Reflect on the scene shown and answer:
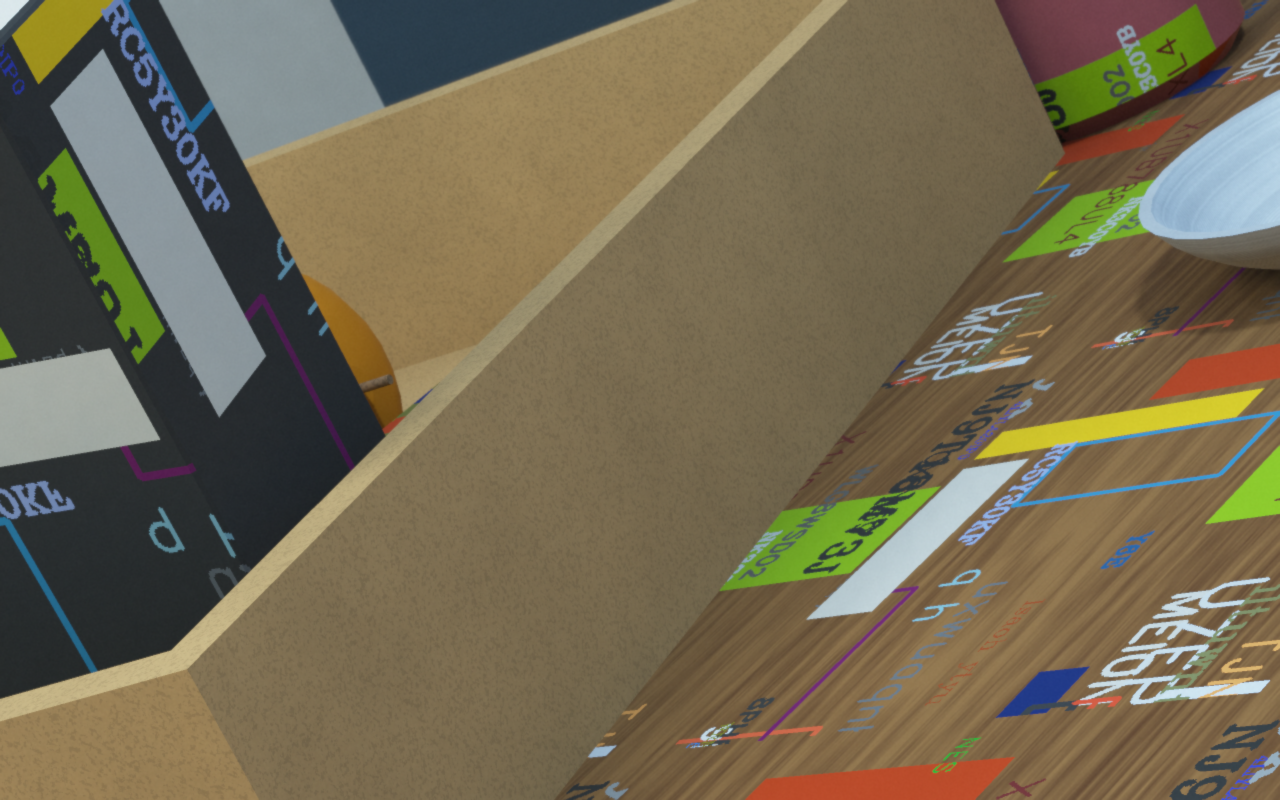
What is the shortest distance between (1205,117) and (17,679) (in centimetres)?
36.1

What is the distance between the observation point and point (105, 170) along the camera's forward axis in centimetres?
72.3

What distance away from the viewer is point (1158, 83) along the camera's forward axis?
3.313ft

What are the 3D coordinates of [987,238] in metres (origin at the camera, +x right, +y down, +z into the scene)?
(0.087, -0.041, 0.966)

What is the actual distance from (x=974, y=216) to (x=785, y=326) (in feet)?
0.353

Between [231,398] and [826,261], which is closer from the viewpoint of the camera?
[231,398]

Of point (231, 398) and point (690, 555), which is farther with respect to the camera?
point (690, 555)

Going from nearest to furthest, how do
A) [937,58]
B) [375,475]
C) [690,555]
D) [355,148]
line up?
[375,475]
[690,555]
[937,58]
[355,148]

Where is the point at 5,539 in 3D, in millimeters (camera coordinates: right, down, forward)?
(-126, 28, 763)

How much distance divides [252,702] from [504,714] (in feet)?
0.247

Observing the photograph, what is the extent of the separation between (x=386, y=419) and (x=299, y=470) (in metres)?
0.186

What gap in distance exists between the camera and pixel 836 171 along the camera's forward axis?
0.911 m

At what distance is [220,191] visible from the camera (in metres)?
0.753

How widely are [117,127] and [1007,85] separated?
33.4 cm

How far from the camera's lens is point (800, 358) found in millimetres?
875

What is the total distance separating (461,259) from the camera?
109.6 centimetres

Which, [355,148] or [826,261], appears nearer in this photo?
[826,261]

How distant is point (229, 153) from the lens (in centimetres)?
75.7

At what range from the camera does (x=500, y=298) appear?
109.6 cm

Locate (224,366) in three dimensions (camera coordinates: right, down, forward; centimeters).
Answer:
(-8.1, -0.7, 74.6)

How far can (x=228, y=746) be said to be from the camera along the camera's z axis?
0.679 meters

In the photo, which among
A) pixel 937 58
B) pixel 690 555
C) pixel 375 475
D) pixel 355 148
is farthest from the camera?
pixel 355 148

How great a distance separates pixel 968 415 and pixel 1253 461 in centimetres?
11.6
